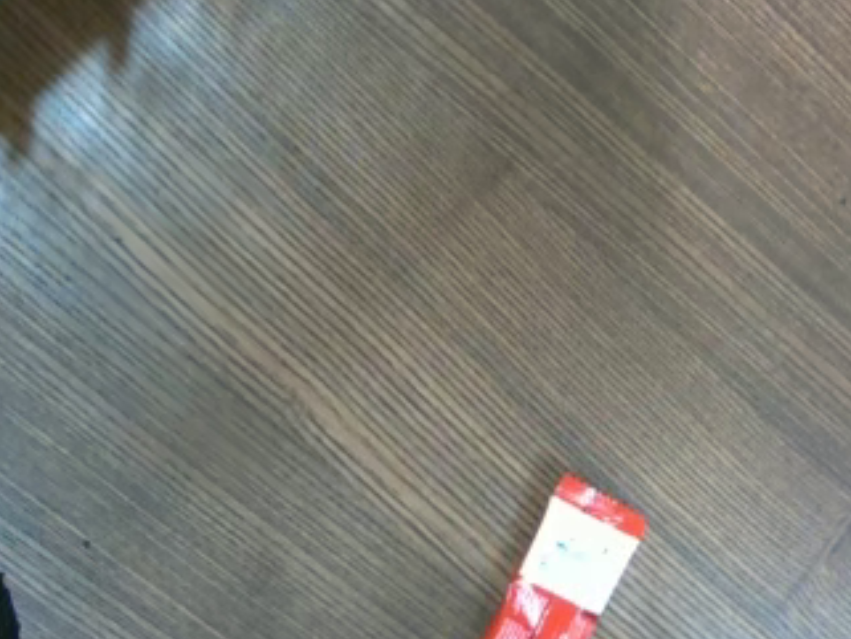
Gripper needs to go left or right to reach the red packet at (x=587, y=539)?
Right.
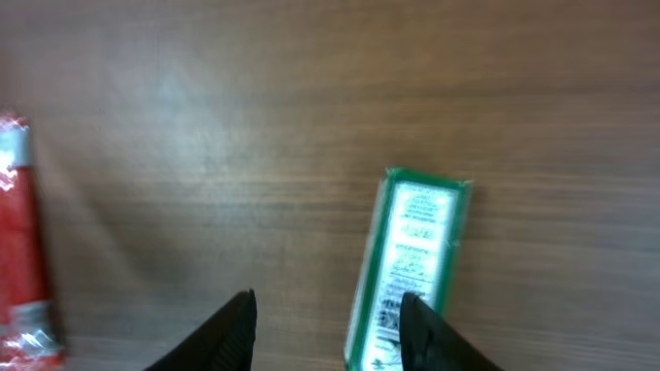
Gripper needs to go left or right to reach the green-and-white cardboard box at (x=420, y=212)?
Right.
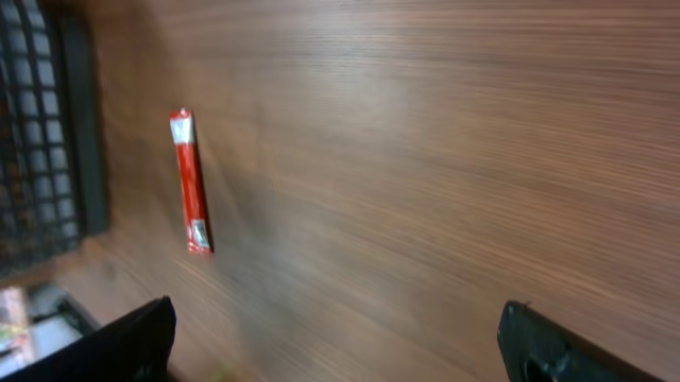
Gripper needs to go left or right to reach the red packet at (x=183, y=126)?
Left.
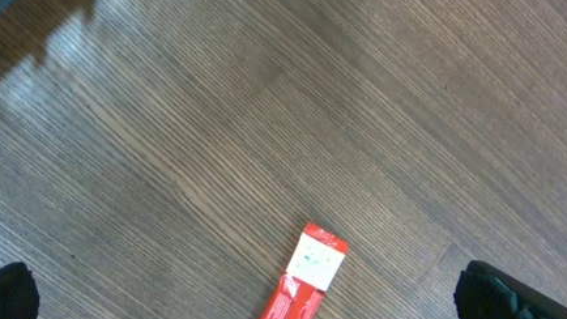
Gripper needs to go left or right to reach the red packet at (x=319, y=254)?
Right.
